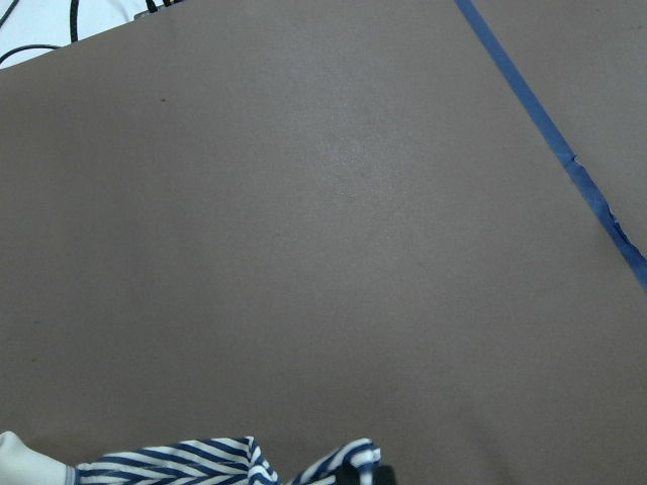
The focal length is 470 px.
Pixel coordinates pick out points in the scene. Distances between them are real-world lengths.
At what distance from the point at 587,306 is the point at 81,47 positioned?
1.212ft

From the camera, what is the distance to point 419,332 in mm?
248

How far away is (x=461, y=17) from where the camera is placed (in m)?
0.32

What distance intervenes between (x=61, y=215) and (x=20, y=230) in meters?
0.03

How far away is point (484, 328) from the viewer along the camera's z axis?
0.25 m

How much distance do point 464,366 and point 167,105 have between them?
0.806 ft

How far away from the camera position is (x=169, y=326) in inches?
10.25

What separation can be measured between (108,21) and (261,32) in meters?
0.25

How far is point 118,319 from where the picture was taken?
0.26 meters

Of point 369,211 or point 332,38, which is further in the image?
point 332,38

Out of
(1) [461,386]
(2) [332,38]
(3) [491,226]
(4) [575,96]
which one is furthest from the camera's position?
(2) [332,38]

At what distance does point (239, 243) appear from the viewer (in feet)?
0.90

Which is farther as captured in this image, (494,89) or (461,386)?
(494,89)

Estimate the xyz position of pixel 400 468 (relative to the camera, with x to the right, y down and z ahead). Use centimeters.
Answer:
(3.7, 11.0, 22.7)

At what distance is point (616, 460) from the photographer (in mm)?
220

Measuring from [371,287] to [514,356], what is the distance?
3.19 inches

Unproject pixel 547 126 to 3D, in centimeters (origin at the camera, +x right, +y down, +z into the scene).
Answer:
(13.5, -7.0, 28.4)

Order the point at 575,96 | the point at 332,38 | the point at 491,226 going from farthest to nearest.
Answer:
the point at 332,38 > the point at 575,96 > the point at 491,226

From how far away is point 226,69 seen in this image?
1.044 ft

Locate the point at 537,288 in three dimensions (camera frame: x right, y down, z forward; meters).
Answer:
(0.114, 0.026, 0.251)

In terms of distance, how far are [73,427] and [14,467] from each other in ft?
0.10

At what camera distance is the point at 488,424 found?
0.755 feet

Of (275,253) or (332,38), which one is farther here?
(332,38)
